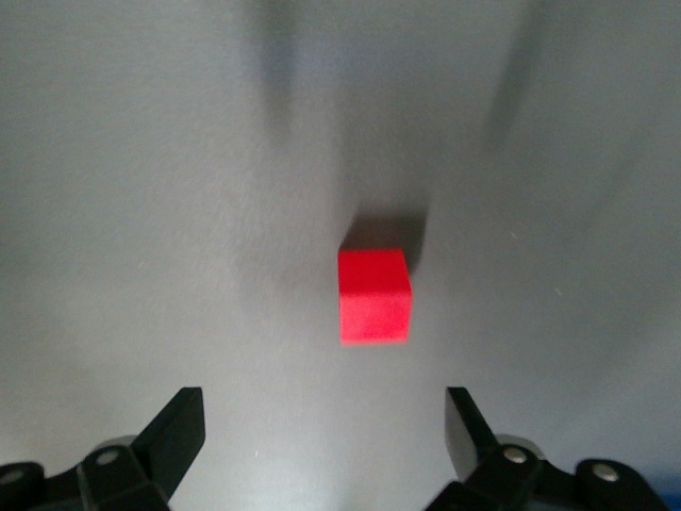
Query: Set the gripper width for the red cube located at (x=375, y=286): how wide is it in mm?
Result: 32 millimetres
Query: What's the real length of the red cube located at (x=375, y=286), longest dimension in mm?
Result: 47 millimetres
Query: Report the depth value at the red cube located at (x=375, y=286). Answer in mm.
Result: 192 millimetres
